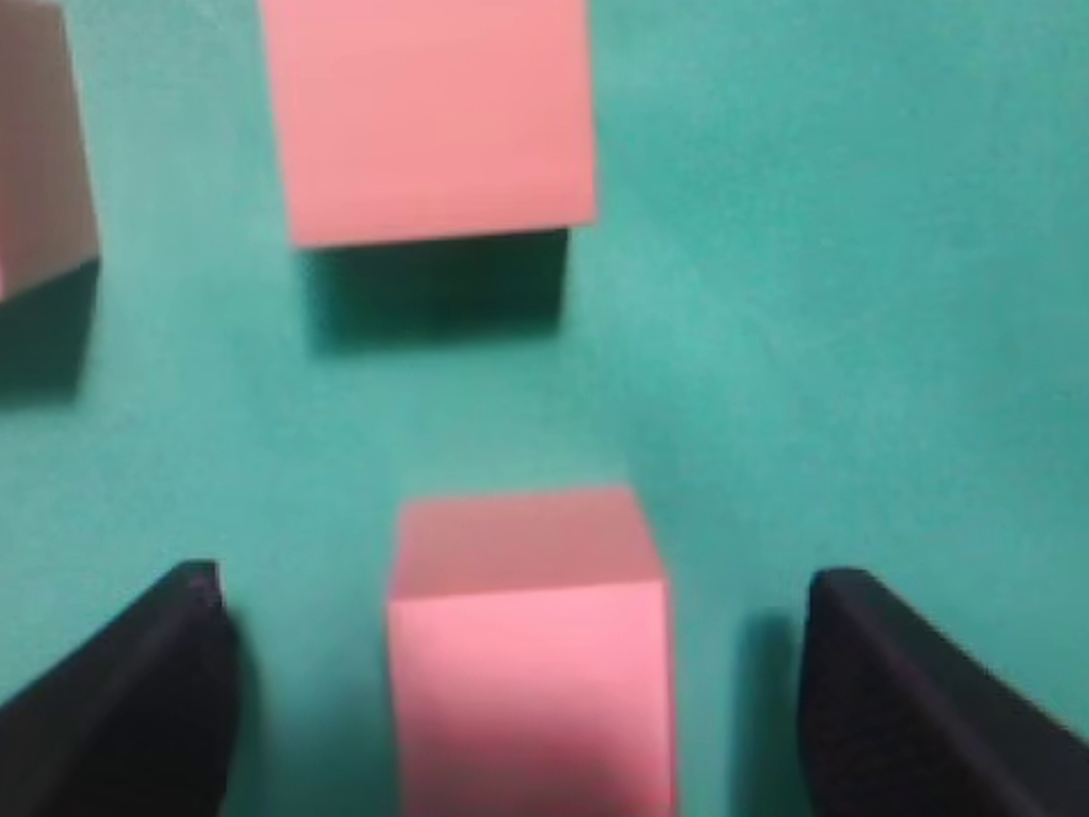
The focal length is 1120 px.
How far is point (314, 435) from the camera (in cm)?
14.4
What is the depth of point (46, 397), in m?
0.14
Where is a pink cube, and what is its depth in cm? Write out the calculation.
Position in the image: (531, 603)
Opposite edges: (391, 683), (672, 667)
Apparent span = sqrt((672 - 391)^2 + (683 - 667)^2) = 281 px
Real span: about 3.0 cm
Depth = focal length * real span / apparent span = 1120 * 3.0 / 281 = 12.0 cm
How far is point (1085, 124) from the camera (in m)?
0.14
